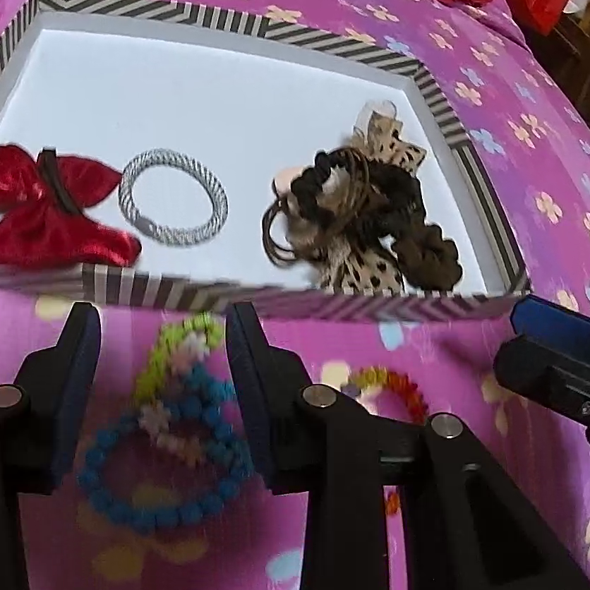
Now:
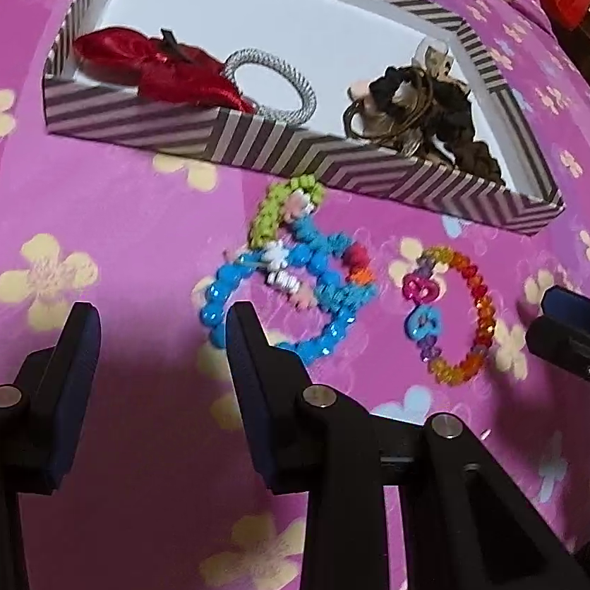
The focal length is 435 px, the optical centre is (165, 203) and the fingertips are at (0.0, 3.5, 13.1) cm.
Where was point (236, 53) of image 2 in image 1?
[137, 158]
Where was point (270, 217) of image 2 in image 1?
[157, 370]
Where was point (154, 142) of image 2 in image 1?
[32, 289]
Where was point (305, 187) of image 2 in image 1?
[200, 328]
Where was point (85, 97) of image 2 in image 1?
out of view
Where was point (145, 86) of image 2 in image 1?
[5, 245]
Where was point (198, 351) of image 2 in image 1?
[78, 511]
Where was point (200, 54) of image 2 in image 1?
[91, 169]
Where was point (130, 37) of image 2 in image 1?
[10, 163]
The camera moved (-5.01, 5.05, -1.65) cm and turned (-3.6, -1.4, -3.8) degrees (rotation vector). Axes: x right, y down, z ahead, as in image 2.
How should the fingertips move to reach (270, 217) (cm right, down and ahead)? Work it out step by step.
In image 1: (157, 370)
Lens distortion: small
Corrected for the turn = (157, 370) rotated by (3.6, 1.4, 3.8) degrees = (158, 339)
Shift in y = 339 - 217 = 122 px
Pixels from centre = 339 - 203 = 136 px
Depth = (focal length * move down - pixels from centre * move ahead) / shift = (435 * 5.05 - 136 * (-1.65)) / 122 = (2196.75 - (-224.4)) / 122 = 2421.15 / 122 = 19.8 cm
Right of the camera = (x - centre x) * depth / focal length = (270 - 165) * 19.8 / 435 = 4.8 cm
Down from the camera = (y - centre y) * depth / focal length = (217 - 203) * 19.8 / 435 = 0.6 cm
Offset = (right, down, depth) - fingertips = (4.8, 0.6, 19.8) - (0.0, 3.5, 13.1) = (4.8, -2.9, 6.7) cm
Would the fingertips close on that exact spot? no
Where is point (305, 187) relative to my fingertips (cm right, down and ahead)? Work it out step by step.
In image 1: (200, 328)
Lens distortion: small
Corrected for the turn = (200, 328) rotated by (3.6, 1.4, 3.8) degrees = (203, 301)
Shift in y = 301 - 187 = 114 px
Pixels from centre = 301 - 203 = 98 px
Depth = (focal length * move down - pixels from centre * move ahead) / shift = (435 * 5.05 - 98 * (-1.65)) / 114 = (2196.75 - (-161.7)) / 114 = 2358.45 / 114 = 20.7 cm
Right of the camera: about 7.0 cm
Down from the camera: about -0.8 cm
Offset = (right, down, depth) - fingertips = (7.0, -0.8, 20.7) - (0.0, 3.5, 13.1) = (7.0, -4.3, 7.6) cm
Would the fingertips close on that exact spot? no
